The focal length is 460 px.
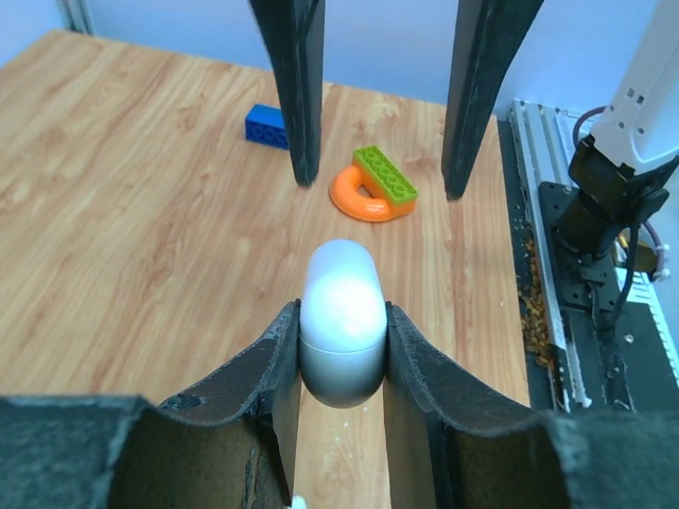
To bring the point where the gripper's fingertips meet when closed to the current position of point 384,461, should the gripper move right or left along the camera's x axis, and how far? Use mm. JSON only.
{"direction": "right", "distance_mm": 34}

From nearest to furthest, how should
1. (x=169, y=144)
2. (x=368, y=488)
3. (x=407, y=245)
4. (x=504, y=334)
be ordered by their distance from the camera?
(x=368, y=488), (x=504, y=334), (x=407, y=245), (x=169, y=144)

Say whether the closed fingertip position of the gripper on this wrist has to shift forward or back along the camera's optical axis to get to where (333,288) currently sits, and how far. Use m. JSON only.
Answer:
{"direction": "back", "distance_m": 0.030}

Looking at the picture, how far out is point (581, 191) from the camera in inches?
19.63

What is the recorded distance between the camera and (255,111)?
58.6cm

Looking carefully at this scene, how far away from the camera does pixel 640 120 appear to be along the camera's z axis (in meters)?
0.387

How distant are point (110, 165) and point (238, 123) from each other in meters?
0.170

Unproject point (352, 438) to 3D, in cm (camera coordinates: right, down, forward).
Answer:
(1.1, 14.9, 36.9)

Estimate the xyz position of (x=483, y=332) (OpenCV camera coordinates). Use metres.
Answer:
(0.142, 0.077, 0.449)

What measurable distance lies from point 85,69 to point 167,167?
251mm

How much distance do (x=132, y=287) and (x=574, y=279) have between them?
46.0 centimetres

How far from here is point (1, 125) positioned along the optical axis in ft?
1.842

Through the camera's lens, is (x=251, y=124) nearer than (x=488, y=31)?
No

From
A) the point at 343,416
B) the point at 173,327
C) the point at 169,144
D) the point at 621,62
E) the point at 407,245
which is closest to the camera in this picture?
the point at 343,416

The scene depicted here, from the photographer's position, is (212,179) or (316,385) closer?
(316,385)

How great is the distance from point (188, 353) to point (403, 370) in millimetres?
342

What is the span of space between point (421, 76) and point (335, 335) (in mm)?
705

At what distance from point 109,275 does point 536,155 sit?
0.572 metres

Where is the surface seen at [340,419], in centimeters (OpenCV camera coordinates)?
(0.1, 13.6, 37.8)

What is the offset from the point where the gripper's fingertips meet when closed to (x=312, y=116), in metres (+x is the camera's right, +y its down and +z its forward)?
(-0.010, -0.059, -0.015)

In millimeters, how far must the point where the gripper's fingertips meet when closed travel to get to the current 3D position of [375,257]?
348

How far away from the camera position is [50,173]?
0.521 meters

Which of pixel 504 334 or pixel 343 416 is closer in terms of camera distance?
pixel 343 416

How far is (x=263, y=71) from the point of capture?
71.2 cm

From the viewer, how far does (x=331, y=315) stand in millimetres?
115

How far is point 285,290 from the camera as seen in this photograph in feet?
1.495

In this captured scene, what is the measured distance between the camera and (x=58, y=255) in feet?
1.480
